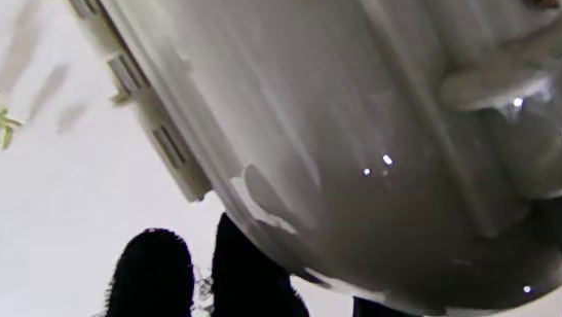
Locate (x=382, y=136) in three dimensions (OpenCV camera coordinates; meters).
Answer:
(0.014, -0.003, 0.073)

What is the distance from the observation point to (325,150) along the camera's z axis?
0.077 meters

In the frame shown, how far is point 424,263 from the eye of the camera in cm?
7.9

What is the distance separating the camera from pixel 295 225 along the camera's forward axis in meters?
0.084

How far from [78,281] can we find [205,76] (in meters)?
0.257

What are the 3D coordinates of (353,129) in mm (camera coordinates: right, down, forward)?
(10, -4, 74)

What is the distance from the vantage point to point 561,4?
2.52 inches

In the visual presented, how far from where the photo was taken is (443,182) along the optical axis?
7.3 centimetres

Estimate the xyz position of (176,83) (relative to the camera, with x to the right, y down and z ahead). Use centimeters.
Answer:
(-1.5, -1.1, 8.4)

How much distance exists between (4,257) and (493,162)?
275 mm

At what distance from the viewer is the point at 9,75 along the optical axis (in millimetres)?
278

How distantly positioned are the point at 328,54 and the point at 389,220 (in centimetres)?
2.5

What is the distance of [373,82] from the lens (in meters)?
0.071

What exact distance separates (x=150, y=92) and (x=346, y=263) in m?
0.042

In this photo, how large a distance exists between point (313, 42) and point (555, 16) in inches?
1.18

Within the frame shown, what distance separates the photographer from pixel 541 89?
0.213 ft

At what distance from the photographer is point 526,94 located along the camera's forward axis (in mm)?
65
